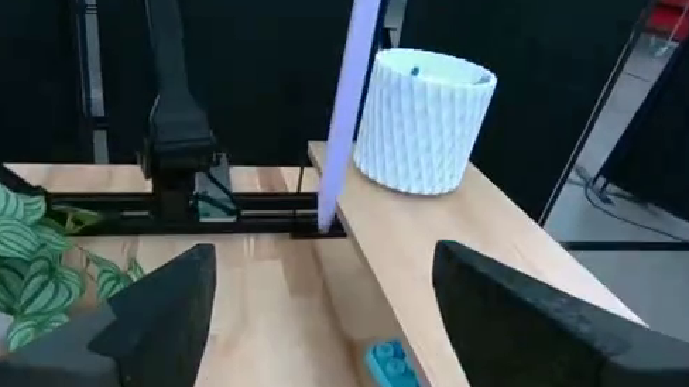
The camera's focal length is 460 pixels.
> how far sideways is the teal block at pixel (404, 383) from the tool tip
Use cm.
right 10.5 cm
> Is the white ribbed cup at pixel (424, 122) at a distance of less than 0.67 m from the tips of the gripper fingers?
yes
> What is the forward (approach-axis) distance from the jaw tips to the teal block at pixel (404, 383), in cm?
23.5 cm
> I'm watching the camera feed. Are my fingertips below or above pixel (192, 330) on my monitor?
above
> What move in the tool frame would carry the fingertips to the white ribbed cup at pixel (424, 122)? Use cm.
right 12.4 cm / down 4.2 cm / forward 32.6 cm
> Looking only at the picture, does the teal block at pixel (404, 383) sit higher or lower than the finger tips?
lower
